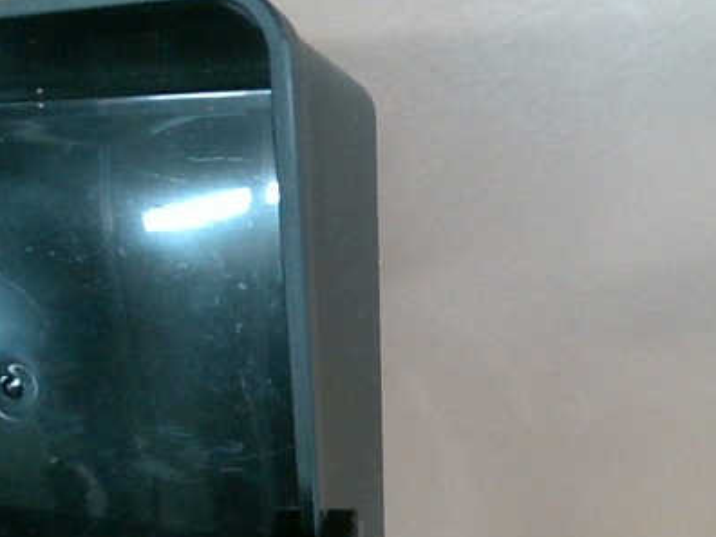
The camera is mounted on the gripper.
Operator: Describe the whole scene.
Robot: Part of a dark grey plastic container with a rounded corner fills the left side, resting against a plain beige surface. Its shiny, scuffed inside reflects a bright light, and a small round fitting shows near the left edge. Small black tips appear at the bottom, by the container's rim.
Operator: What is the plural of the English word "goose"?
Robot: Geese
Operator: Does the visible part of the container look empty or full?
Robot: Empty
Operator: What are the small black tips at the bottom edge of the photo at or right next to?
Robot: The rim of the dark container
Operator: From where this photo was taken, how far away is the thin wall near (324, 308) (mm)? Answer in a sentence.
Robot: Its depth is about 152 millimetres.
